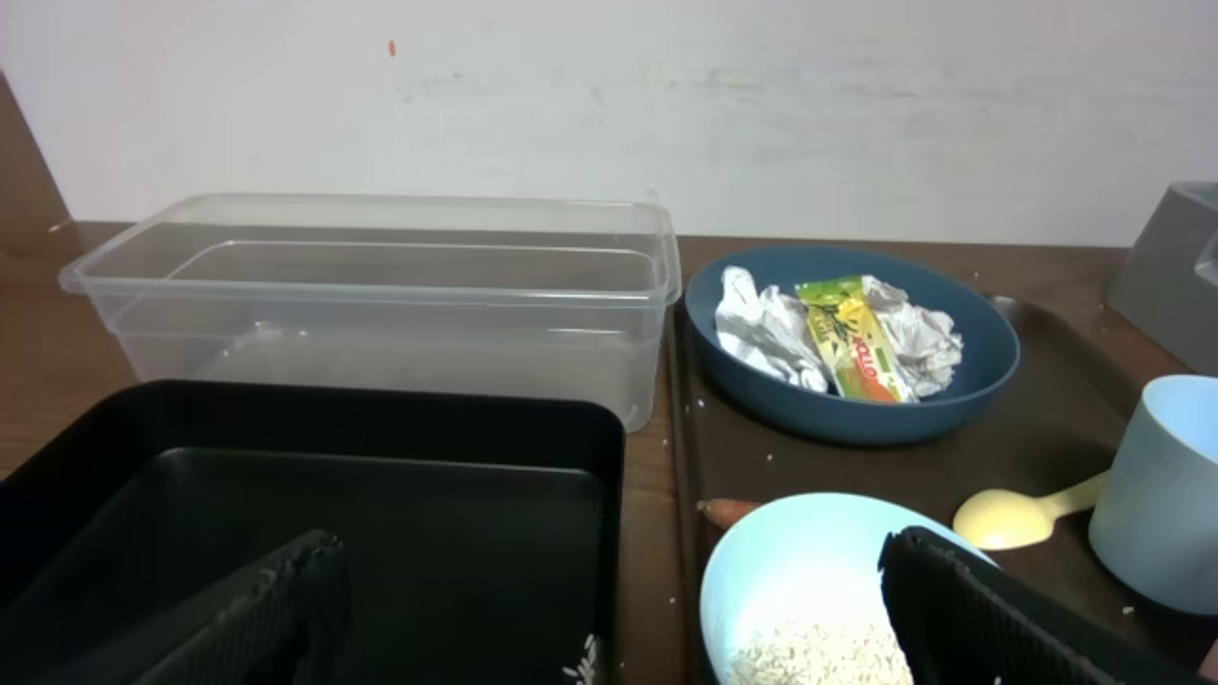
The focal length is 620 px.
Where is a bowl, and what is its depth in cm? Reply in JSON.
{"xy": [819, 415], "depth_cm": 34.1}
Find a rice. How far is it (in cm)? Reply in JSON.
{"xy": [796, 655], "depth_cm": 24.1}
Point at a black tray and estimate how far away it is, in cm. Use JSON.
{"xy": [463, 486], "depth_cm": 32.5}
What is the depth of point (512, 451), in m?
0.339
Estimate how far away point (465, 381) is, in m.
0.341
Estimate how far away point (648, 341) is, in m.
0.325
